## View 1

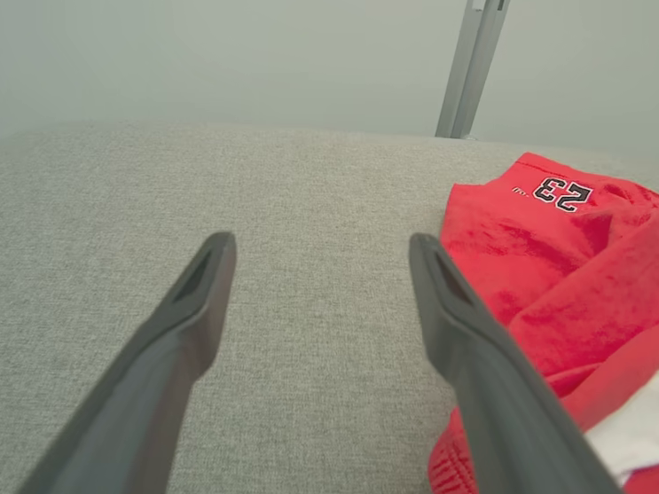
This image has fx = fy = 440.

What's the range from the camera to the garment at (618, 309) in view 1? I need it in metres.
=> 0.211
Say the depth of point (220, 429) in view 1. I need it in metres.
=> 0.196
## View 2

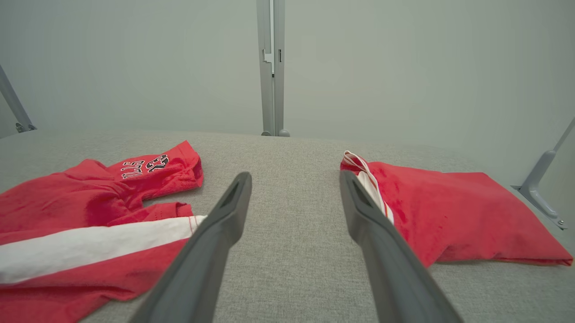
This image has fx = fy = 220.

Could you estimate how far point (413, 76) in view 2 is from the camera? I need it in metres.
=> 0.660
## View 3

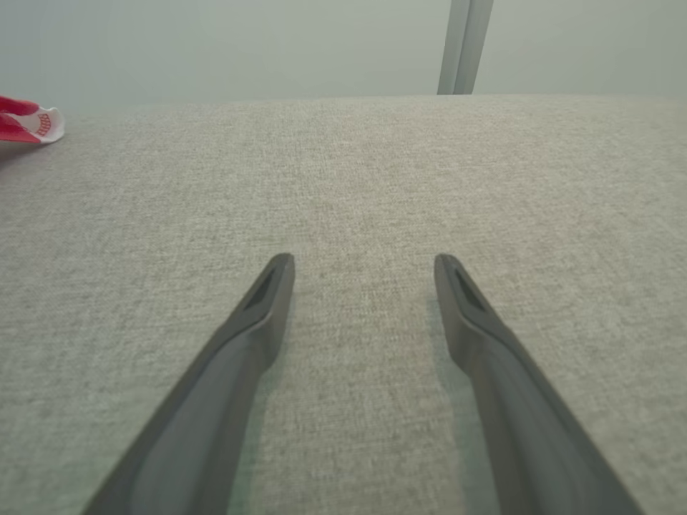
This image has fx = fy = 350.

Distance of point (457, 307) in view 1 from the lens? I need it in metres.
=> 0.083
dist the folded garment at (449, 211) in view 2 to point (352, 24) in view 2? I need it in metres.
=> 0.581
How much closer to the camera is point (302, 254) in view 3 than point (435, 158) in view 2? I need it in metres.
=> 0.285
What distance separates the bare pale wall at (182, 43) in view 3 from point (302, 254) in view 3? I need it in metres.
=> 0.531
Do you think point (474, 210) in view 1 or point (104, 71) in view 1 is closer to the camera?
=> point (474, 210) in view 1
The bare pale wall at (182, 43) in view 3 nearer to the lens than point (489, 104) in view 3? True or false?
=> False
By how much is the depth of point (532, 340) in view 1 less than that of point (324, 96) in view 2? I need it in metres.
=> 0.525
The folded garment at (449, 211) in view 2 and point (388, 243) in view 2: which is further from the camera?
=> folded garment at (449, 211) in view 2
